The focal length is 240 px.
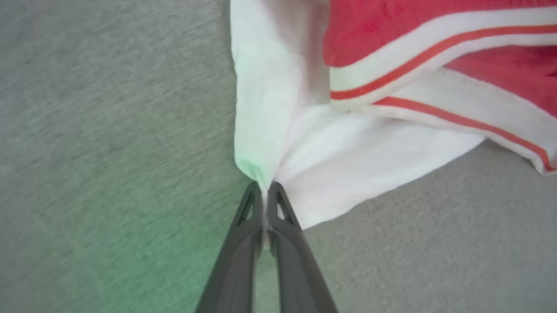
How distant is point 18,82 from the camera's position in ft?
0.287

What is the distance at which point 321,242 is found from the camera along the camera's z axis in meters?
0.120

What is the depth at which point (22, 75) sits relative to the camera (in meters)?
0.087

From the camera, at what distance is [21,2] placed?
3.42 inches

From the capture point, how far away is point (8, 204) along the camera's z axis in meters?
0.092
